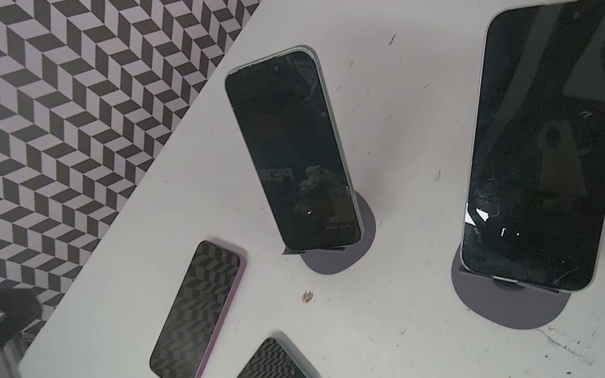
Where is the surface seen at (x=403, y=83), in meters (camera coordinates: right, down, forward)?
(0.109, -0.104, 0.416)

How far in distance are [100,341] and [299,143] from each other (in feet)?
1.225

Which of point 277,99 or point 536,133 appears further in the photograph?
point 277,99

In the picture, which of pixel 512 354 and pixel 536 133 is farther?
pixel 512 354

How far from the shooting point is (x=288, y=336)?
352 mm

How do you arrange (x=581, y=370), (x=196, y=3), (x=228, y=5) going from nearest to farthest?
1. (x=581, y=370)
2. (x=196, y=3)
3. (x=228, y=5)

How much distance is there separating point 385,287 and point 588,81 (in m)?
0.202

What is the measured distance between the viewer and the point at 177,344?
1.283 ft

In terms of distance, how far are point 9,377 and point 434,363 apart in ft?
1.870

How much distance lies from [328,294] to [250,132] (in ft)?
0.537

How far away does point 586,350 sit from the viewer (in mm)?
256

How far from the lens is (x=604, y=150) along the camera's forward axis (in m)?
0.202

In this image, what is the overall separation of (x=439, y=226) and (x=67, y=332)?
0.488 metres

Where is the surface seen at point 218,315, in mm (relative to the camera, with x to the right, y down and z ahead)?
(-88, 128, 384)

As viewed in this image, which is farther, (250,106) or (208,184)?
(208,184)

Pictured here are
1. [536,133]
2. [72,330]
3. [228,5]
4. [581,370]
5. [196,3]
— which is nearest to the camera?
[536,133]

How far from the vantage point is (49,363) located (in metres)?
0.476

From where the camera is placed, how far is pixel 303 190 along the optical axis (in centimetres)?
29.8

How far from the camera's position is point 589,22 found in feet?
0.661

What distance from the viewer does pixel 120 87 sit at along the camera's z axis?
55.6 centimetres

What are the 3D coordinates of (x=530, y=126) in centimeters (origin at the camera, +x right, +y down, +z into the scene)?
(13.0, -3.3, 22.0)

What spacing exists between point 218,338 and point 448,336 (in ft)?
0.743

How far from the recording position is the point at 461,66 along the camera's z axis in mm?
394
